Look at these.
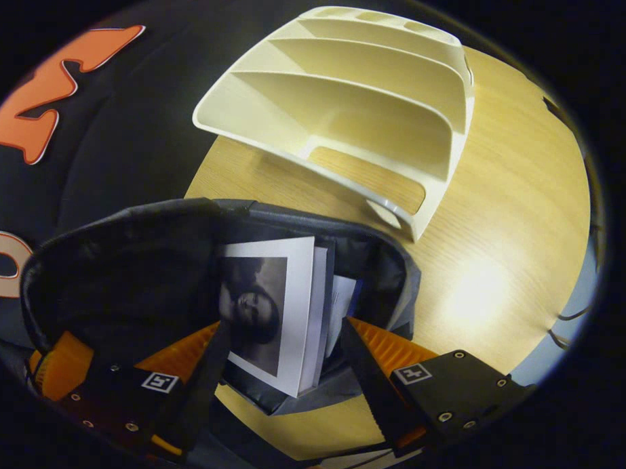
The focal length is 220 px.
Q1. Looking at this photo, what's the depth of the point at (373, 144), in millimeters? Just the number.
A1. 235

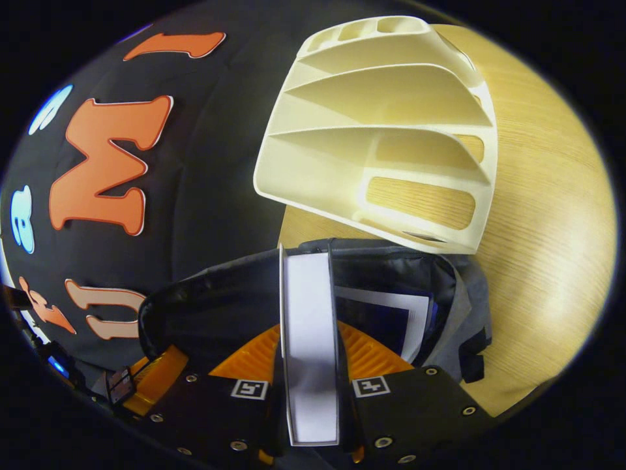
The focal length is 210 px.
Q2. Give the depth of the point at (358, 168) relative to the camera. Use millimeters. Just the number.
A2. 300

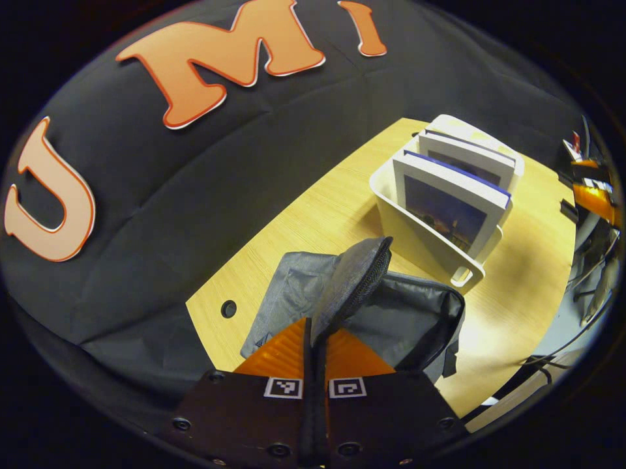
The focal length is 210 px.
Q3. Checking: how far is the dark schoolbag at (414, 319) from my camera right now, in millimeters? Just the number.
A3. 302

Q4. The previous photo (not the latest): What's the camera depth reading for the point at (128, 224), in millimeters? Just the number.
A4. 331

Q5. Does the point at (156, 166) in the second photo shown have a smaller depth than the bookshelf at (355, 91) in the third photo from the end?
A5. No.

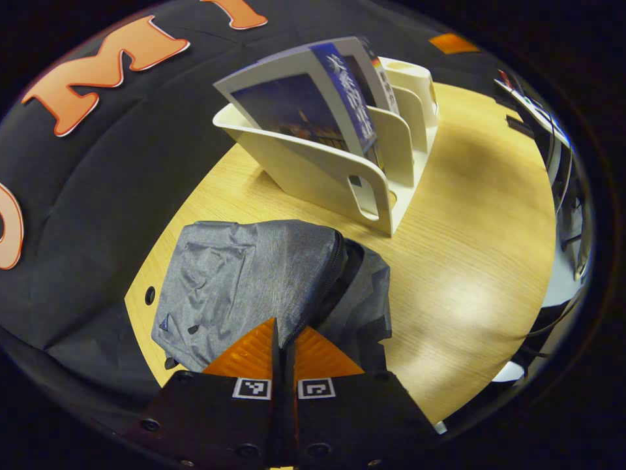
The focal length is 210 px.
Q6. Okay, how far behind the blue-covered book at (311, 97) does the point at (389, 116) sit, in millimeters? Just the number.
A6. 39

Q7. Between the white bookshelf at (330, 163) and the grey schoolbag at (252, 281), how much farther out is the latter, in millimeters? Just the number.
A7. 62

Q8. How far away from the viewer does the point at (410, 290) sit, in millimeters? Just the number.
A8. 231

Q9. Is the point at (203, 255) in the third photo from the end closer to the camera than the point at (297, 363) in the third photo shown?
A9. No.

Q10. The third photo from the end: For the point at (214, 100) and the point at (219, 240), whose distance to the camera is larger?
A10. point at (219, 240)

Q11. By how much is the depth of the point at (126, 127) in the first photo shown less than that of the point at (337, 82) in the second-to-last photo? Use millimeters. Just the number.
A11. 146

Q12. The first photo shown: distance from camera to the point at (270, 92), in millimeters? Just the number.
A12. 196

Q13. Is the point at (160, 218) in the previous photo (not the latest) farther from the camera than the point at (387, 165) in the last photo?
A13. Yes.

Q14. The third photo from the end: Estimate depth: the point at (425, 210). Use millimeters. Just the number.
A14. 232

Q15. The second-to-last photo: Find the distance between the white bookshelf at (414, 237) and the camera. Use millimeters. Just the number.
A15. 325

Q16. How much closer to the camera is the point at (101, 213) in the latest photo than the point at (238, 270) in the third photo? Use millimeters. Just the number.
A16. 268

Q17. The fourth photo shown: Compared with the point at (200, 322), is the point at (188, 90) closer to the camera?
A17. No.

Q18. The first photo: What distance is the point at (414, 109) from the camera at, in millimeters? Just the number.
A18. 123

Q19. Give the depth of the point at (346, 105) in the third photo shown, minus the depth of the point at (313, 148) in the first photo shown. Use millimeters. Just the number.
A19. 189

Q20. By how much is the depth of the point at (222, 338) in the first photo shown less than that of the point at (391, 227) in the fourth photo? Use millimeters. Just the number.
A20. 121

